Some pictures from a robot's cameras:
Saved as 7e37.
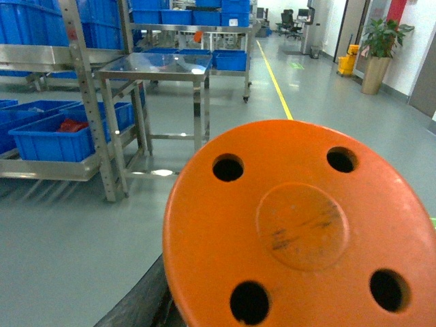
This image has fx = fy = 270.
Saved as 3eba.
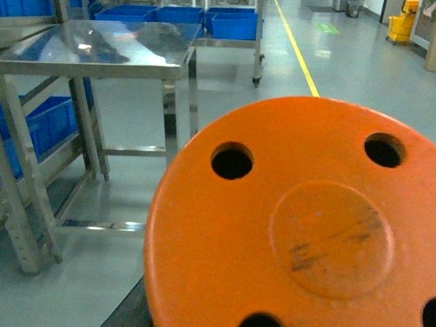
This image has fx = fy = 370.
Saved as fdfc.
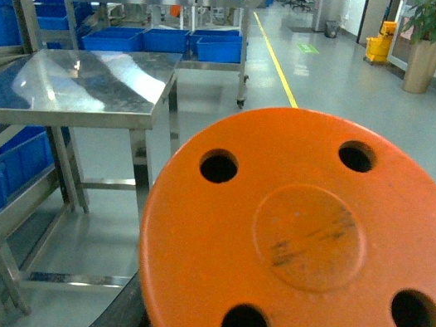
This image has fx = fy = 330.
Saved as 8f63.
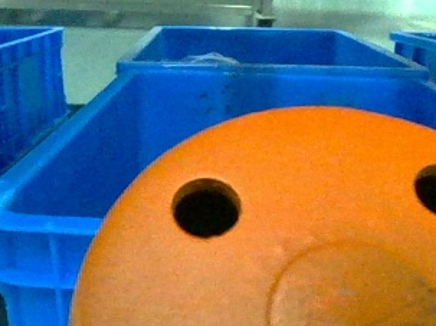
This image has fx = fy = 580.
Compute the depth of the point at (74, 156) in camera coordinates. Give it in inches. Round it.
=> 15
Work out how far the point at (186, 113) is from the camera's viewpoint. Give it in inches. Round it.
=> 26
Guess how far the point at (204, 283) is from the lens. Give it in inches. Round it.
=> 3
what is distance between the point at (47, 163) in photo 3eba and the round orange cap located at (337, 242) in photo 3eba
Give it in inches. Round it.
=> 64
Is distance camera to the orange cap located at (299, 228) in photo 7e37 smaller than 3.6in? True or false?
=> True
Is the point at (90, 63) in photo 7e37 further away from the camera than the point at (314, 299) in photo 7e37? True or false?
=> True
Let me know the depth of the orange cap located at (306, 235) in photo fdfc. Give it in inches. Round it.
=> 3
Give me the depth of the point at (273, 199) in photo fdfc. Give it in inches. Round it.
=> 3
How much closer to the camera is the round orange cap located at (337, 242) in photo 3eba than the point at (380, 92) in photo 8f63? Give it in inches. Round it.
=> 23
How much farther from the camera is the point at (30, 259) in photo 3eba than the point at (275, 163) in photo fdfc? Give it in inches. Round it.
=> 49
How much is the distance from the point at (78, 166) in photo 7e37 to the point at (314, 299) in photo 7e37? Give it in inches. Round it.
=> 61
